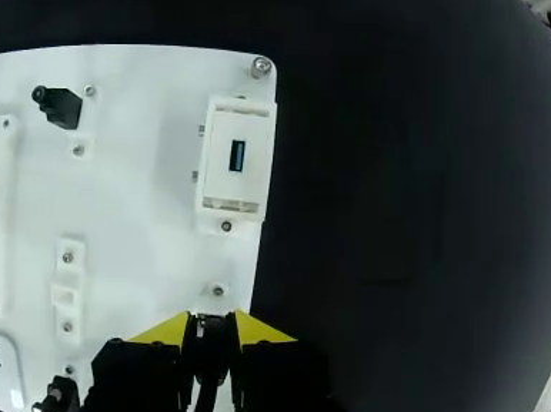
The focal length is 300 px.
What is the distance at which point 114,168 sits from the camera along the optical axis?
127mm

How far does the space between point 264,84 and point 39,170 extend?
0.123 meters

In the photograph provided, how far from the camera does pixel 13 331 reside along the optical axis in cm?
11.5

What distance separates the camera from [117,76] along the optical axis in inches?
4.97

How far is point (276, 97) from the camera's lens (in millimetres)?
149

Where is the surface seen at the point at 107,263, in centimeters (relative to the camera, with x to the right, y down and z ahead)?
(-7.9, 2.8, 12.7)

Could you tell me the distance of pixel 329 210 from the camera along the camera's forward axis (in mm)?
157

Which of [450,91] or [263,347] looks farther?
[450,91]

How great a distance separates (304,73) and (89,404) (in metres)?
0.168

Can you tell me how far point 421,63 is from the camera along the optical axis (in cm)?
16.4

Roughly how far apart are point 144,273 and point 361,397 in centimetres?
15.7

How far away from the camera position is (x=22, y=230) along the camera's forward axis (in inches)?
4.60

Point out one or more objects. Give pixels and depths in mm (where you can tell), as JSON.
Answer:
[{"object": "blue port", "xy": [234, 160], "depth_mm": 117}, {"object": "short black Ethernet plug", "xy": [203, 387]}, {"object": "small black post", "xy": [60, 101], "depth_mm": 91}]

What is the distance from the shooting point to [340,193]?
0.517 ft

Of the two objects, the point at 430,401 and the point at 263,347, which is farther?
the point at 430,401

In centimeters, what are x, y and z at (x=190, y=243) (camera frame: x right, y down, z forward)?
(-3.9, 1.7, 13.4)

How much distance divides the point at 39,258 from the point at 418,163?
0.719ft

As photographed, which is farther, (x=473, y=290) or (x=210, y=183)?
(x=473, y=290)
